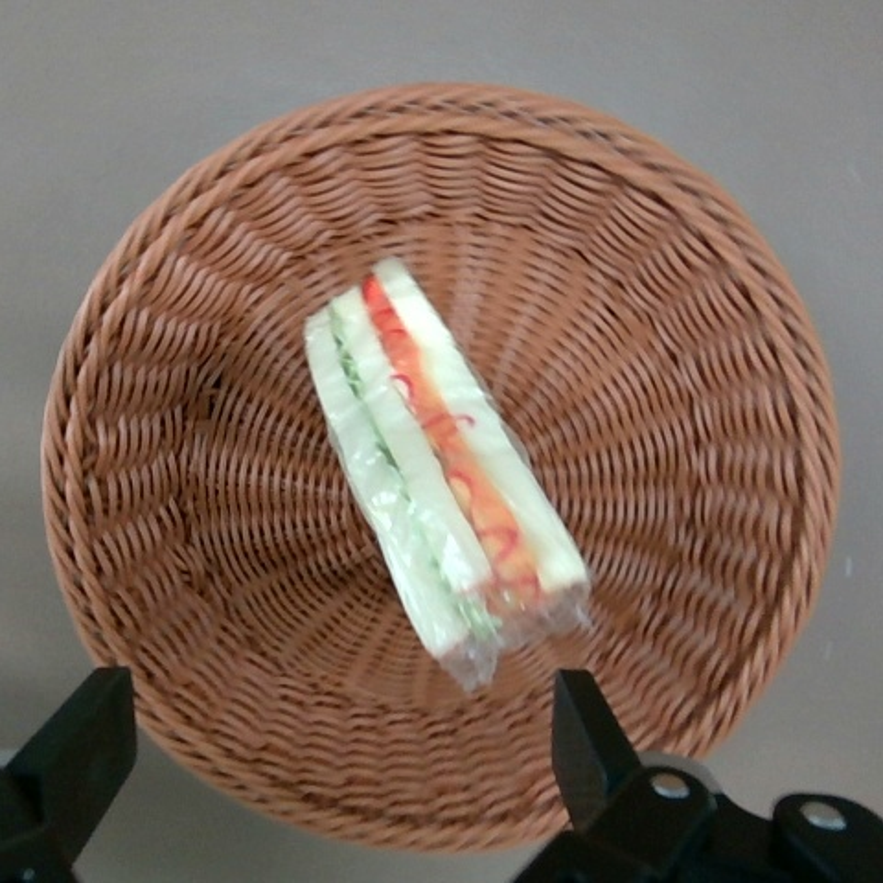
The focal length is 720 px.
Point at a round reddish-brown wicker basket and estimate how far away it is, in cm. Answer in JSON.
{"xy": [175, 607], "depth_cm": 30.1}
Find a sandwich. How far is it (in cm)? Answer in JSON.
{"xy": [446, 479], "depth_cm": 21.0}
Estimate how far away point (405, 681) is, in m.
0.322
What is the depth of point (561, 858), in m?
0.083
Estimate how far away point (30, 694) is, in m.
0.340
